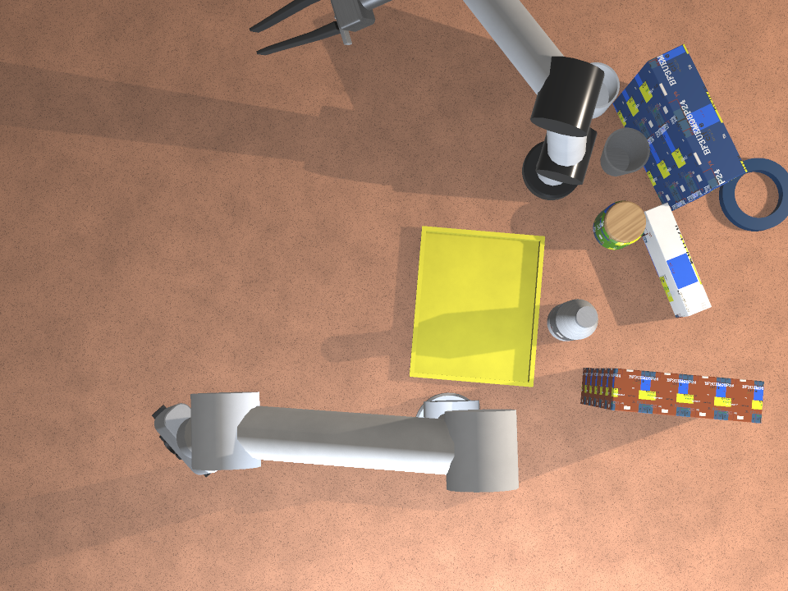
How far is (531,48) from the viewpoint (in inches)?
61.52

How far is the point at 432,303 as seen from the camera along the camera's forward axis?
2077 mm

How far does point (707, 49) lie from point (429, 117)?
0.459 meters

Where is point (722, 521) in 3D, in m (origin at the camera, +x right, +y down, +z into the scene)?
(0.516, 0.355, 2.061)

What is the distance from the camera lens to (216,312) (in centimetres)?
207.9

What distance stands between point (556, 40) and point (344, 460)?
89.7cm

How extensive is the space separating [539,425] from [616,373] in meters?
0.325

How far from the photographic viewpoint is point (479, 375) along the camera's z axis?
2070 mm

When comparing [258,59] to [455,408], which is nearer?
[455,408]

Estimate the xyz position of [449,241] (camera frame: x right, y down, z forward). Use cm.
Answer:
(8.8, -8.5, 208.2)

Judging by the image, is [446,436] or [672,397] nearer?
[446,436]

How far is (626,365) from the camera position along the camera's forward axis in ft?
6.804

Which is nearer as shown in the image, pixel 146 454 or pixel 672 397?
pixel 672 397

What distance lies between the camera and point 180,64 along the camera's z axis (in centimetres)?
210.1

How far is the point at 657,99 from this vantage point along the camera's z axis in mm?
1845

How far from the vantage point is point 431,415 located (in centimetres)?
190.2

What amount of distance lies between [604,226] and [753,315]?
0.982ft
